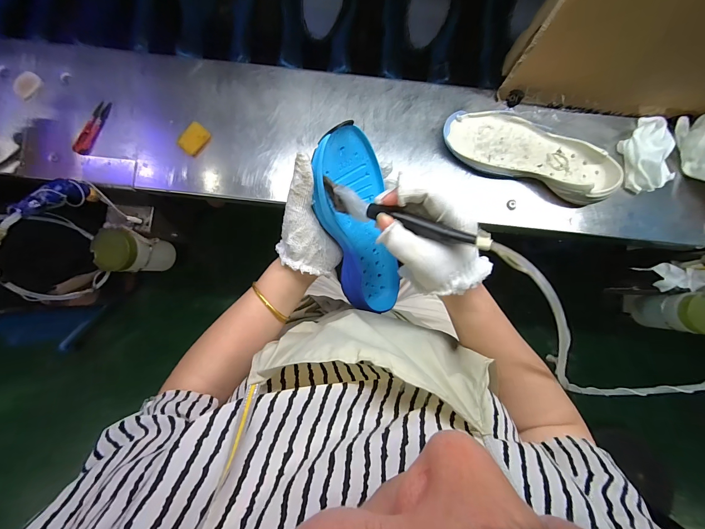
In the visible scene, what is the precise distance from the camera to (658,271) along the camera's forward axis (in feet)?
1.937

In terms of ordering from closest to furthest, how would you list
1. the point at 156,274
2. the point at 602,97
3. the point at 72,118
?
the point at 602,97, the point at 72,118, the point at 156,274

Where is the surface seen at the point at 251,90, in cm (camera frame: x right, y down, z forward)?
(-17.5, -30.1, 54.1)

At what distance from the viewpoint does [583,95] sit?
50.5 centimetres

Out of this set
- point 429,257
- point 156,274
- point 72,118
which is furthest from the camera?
point 156,274

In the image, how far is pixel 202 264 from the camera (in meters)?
1.315

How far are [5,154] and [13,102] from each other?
89 millimetres

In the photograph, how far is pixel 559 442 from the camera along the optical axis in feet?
0.929

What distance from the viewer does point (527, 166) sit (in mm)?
508

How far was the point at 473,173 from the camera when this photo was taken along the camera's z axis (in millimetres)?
537

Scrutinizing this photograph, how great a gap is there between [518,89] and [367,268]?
406 millimetres

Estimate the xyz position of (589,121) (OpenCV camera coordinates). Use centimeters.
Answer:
(41.7, -25.1, 55.1)

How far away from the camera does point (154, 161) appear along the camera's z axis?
538mm

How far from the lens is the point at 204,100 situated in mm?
546

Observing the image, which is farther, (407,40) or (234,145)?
(407,40)

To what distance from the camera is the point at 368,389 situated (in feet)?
0.816

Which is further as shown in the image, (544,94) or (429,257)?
(544,94)

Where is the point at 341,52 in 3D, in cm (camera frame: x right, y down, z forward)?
(-2.2, -40.6, 60.1)

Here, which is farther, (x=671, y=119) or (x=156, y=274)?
(x=156, y=274)

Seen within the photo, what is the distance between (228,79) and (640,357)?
57.71 inches

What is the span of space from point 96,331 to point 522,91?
60.49 inches

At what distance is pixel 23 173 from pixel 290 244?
55.8 cm
